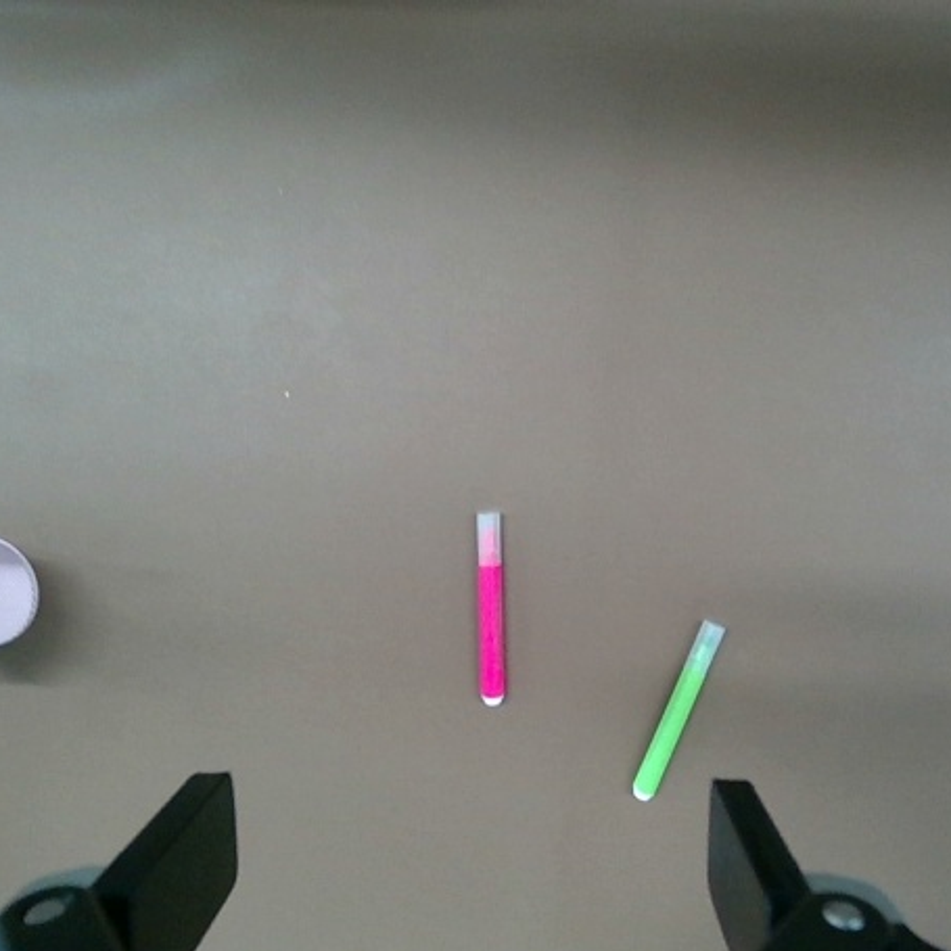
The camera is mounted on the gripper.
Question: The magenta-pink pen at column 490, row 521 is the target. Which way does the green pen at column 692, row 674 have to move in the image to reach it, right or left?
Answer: left

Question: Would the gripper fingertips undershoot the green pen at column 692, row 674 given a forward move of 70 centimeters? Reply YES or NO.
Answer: NO

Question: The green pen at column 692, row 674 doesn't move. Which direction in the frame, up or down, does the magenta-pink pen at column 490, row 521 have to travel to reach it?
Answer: down

